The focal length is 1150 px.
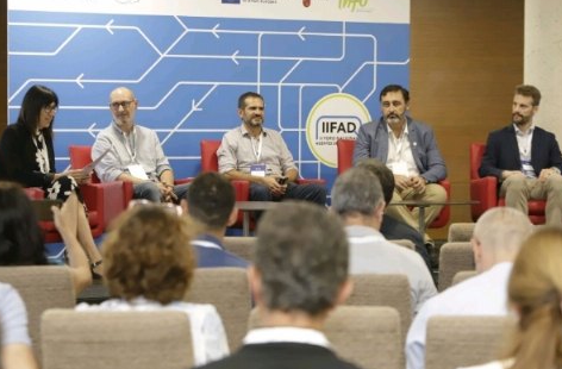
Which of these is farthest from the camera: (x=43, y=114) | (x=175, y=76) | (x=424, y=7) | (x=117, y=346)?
(x=424, y=7)

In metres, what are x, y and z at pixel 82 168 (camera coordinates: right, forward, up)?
(-1.56, 9.09, 0.13)

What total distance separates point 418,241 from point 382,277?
2240 mm

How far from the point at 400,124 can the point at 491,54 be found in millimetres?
5225

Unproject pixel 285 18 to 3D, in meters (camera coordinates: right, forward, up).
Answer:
(0.04, 10.12, 1.46)

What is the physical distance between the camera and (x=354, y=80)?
1030cm

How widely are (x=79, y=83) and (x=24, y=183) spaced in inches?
62.5

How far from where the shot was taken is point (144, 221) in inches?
128

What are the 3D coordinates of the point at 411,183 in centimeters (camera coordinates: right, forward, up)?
(103, 908, 0)

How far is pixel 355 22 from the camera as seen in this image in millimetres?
10277

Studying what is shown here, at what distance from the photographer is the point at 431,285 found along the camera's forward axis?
4396 millimetres

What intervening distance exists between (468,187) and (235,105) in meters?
5.14

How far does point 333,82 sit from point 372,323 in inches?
290

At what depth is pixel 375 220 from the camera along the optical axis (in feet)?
15.4

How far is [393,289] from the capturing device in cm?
378

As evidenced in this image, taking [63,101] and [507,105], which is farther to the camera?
[507,105]

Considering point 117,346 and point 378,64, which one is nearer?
point 117,346

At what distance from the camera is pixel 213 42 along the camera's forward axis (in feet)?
32.6

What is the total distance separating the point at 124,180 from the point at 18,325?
5.84 m

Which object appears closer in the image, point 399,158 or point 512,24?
point 399,158

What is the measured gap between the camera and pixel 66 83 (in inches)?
376

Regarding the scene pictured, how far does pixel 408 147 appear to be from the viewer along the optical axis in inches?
376

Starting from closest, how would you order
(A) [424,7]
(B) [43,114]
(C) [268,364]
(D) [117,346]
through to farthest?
(C) [268,364], (D) [117,346], (B) [43,114], (A) [424,7]
